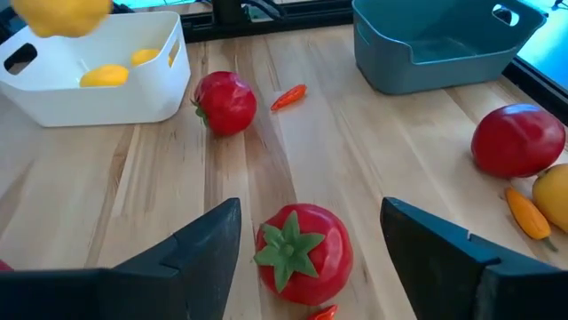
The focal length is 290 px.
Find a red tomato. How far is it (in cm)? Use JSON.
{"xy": [302, 251], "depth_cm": 17.5}
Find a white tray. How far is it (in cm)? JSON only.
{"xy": [98, 98], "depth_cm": 31.4}
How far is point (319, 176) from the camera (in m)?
0.290
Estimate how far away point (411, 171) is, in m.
0.290
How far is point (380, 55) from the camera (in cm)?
33.7
